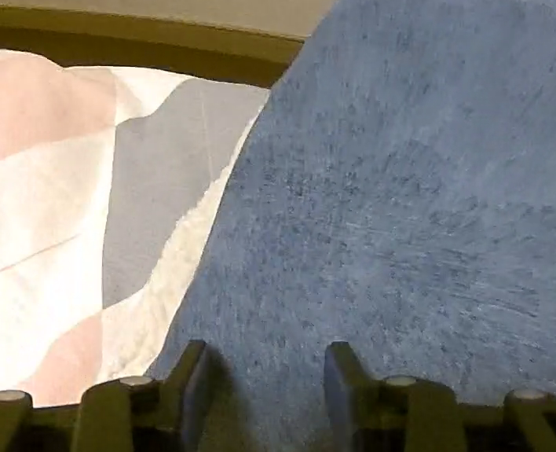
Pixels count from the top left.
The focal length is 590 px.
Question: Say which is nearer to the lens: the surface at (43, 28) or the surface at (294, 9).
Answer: The surface at (294, 9).

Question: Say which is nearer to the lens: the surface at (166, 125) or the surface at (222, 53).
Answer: The surface at (166, 125).

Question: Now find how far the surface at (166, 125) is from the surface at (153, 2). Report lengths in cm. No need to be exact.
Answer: About 114 cm.

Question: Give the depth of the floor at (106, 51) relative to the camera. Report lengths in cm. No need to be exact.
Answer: About 144 cm.

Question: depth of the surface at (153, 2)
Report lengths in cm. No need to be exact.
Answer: About 136 cm.

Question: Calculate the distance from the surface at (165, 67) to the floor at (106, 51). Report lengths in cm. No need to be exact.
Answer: About 20 cm.

